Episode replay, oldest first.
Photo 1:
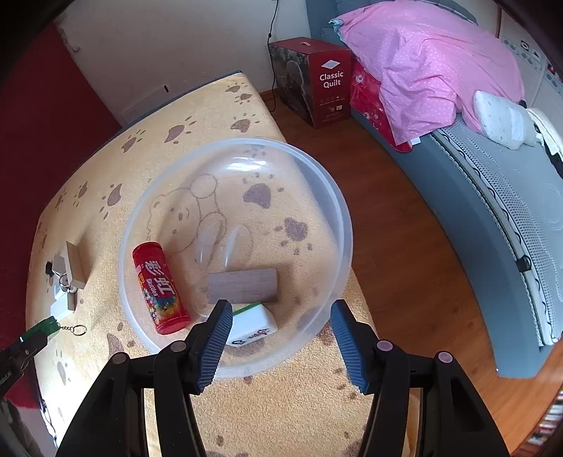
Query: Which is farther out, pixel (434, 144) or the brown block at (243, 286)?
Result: Pixel (434, 144)
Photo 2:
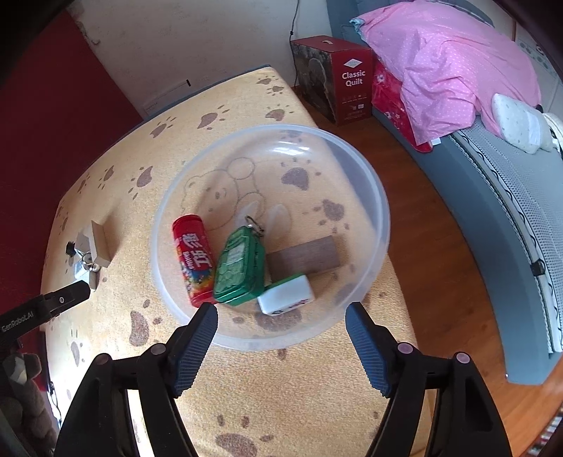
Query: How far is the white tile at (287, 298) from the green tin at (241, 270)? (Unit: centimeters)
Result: 4 centimetres
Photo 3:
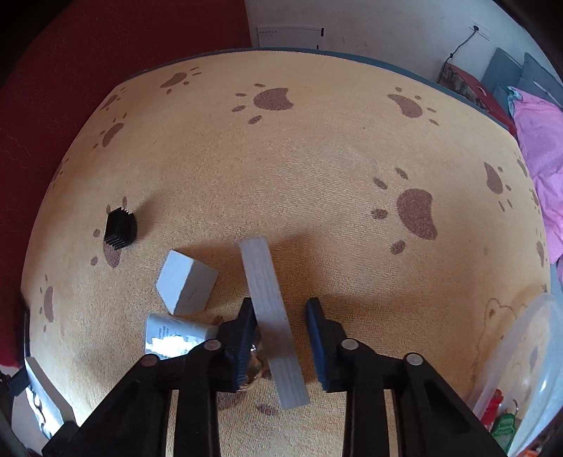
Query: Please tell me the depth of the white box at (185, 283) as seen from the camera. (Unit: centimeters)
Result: 9 centimetres
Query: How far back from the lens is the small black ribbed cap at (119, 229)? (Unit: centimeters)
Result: 13 centimetres
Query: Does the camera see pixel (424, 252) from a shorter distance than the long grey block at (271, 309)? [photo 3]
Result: No
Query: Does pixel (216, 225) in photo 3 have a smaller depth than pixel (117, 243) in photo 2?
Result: Yes
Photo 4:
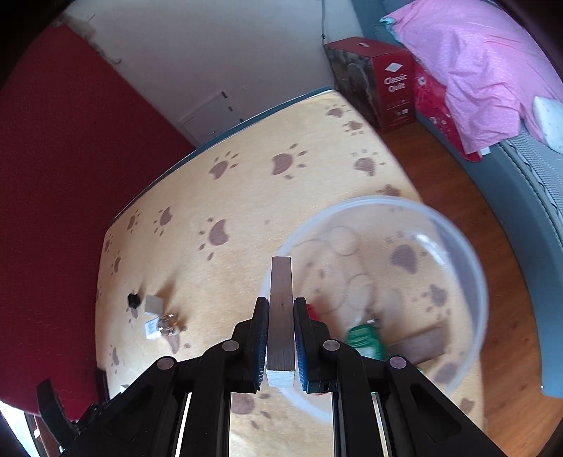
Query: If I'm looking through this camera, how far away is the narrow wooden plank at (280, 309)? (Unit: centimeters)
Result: 11 centimetres
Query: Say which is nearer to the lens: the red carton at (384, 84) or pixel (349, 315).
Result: Pixel (349, 315)
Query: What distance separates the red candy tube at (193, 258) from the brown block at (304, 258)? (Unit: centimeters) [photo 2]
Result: 10 centimetres
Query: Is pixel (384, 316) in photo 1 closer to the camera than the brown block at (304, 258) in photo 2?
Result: No
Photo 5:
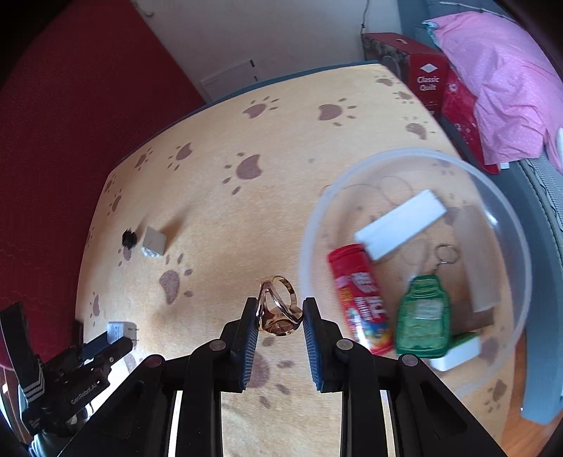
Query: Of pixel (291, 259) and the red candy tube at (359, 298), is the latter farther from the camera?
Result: No
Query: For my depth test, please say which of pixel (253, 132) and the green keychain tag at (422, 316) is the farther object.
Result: Pixel (253, 132)
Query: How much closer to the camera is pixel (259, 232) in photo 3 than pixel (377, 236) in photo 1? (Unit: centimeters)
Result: 77 centimetres
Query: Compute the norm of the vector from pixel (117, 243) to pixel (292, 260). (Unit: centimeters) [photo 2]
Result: 27 centimetres
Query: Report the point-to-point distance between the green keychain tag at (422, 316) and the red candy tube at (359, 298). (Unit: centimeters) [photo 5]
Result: 5 centimetres
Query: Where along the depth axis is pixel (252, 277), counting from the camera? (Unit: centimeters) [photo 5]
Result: 22 centimetres
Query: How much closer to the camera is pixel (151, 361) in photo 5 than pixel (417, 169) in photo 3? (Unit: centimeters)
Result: 9 centimetres
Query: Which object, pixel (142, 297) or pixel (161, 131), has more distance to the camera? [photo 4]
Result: Pixel (161, 131)
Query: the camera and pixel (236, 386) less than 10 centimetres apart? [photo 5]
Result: Yes
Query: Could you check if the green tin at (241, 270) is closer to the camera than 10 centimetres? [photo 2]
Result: No
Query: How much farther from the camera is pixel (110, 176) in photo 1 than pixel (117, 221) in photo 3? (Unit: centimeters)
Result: 16 centimetres
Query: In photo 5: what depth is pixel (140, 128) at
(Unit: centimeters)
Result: 73 centimetres
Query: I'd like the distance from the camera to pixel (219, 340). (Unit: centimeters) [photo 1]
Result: 10 centimetres
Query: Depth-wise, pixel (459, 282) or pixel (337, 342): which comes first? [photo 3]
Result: Pixel (337, 342)
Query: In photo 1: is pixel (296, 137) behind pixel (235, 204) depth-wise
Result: Yes
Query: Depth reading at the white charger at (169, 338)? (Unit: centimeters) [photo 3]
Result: 11 centimetres
